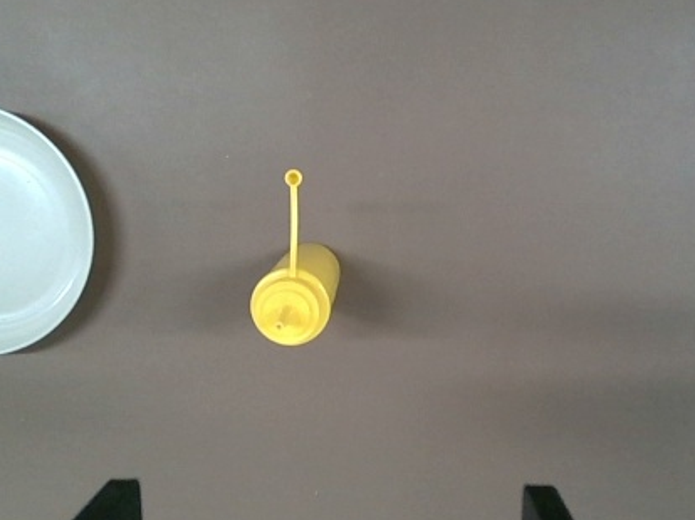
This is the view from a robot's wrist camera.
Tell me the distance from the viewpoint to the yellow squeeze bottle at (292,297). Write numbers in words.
Three hundred eighty millimetres
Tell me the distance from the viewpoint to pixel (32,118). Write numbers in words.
Five hundred twenty-four millimetres
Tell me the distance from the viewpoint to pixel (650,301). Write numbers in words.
Five hundred sixteen millimetres
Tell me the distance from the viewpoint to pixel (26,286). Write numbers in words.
Five hundred thirty-eight millimetres
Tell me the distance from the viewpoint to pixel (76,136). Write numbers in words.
Five hundred twenty-four millimetres
